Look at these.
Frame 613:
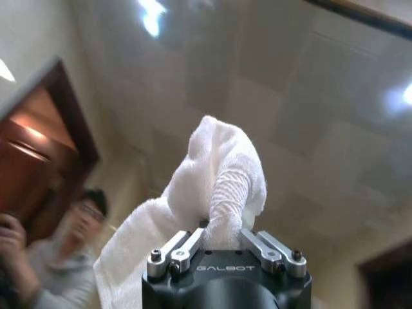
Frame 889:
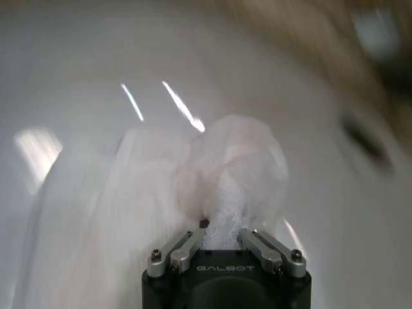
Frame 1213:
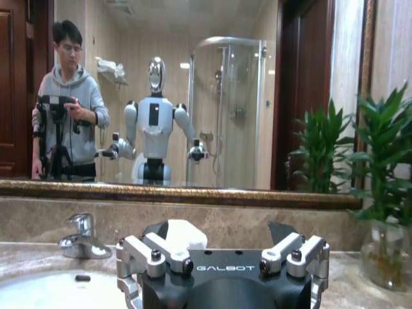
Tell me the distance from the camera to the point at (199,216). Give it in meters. 0.68 m
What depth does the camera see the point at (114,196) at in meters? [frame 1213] 0.67 m
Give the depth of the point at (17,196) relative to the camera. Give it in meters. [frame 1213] 0.66 m
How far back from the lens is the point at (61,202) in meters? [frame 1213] 0.66 m
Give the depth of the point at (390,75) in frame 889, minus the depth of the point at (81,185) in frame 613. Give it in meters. -1.30 m
